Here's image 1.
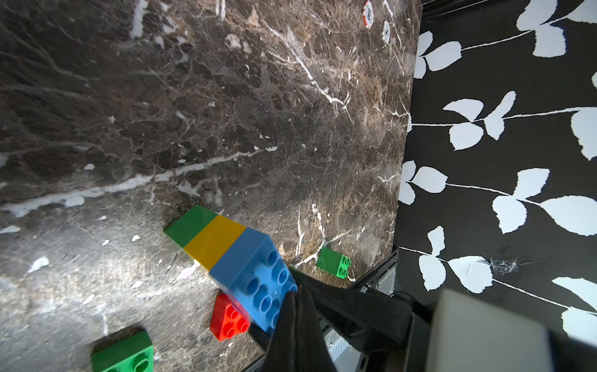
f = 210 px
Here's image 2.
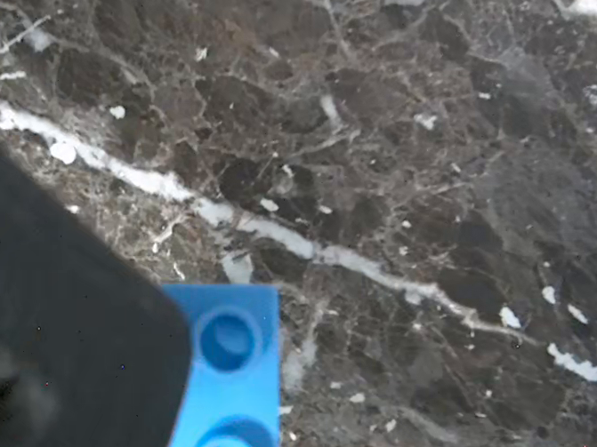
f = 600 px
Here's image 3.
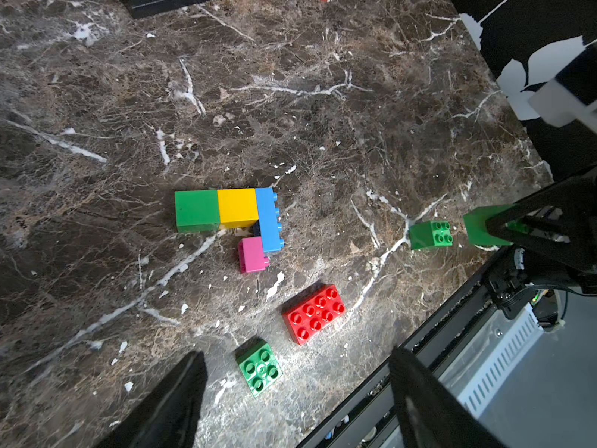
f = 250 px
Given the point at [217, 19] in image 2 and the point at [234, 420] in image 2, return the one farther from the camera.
The point at [217, 19] in image 2
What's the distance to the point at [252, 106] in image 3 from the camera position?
0.317 m
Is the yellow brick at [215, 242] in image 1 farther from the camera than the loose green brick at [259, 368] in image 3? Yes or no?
No
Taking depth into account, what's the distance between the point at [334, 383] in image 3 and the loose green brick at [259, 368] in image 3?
0.094 m
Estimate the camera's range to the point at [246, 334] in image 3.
0.258 m
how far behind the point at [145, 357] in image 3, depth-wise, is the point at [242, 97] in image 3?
0.092 m
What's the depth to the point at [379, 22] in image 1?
0.416 m
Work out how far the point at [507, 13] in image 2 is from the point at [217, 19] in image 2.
0.088 m
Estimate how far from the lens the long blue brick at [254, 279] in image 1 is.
0.103 m
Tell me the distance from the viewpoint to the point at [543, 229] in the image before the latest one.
0.201 m
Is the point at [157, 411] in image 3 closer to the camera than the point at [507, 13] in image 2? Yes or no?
Yes
